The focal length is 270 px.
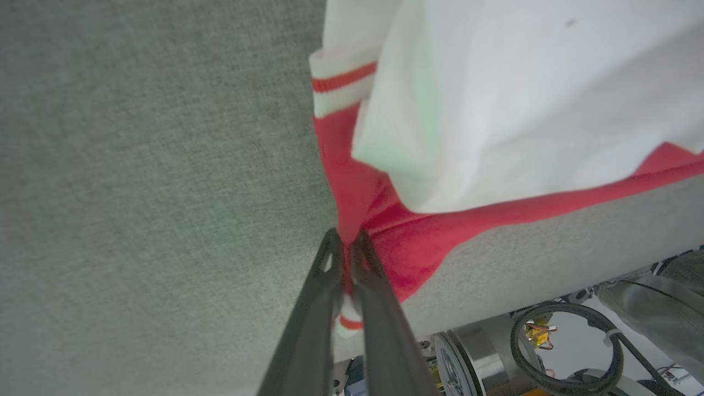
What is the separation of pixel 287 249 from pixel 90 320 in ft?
0.351

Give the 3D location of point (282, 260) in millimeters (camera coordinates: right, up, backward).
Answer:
(-32, -33, -125)

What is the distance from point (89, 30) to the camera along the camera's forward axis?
7.0 centimetres

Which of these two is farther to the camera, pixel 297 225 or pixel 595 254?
pixel 595 254

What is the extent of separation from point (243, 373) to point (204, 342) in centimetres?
4.0

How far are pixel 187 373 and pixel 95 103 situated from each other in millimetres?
167

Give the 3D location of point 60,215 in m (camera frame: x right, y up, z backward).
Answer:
(-0.108, -0.010, -0.094)

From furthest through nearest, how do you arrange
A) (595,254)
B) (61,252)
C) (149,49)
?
(595,254) > (61,252) > (149,49)

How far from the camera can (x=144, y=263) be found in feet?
0.365

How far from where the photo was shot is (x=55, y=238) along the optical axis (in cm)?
9.8

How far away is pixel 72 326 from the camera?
12.5 cm

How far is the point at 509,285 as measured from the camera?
0.567 ft

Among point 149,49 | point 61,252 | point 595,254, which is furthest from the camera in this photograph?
point 595,254

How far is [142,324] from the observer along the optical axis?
0.133m

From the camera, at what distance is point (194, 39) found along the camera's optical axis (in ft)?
0.251

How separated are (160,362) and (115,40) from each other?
17.3 cm

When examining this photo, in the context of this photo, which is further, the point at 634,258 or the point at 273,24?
the point at 634,258

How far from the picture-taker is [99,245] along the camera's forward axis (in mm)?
103

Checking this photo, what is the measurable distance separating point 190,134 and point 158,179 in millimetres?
22

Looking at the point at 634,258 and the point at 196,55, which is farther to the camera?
the point at 634,258

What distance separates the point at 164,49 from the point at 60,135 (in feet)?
0.151

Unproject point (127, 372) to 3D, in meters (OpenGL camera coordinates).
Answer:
(-0.136, -0.112, -0.154)

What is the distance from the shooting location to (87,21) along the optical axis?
2.71 inches
